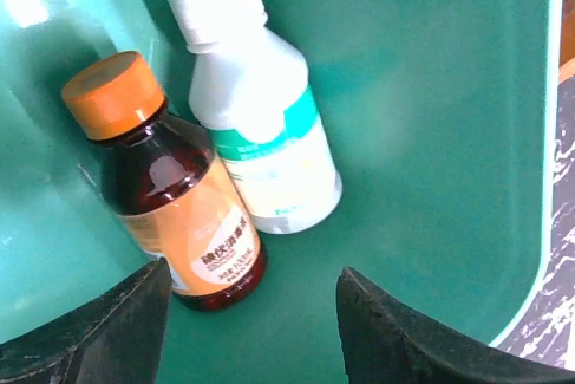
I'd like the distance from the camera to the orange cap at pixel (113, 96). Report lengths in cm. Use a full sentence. The orange cap at pixel (113, 96) lies at roughly 13.7 centimetres from the camera.
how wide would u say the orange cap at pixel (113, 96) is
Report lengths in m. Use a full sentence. The orange cap at pixel (113, 96) is roughly 0.027 metres across.
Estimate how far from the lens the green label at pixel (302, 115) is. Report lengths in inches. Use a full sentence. In this image, the depth of the green label at pixel (302, 115) is roughly 6.5 inches.
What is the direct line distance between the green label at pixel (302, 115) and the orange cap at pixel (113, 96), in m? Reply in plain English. Straight-line distance, the green label at pixel (302, 115) to the orange cap at pixel (113, 96): 0.065 metres.
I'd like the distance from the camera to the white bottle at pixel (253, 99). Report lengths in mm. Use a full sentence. Looking through the camera, the white bottle at pixel (253, 99) is about 156 millimetres away.
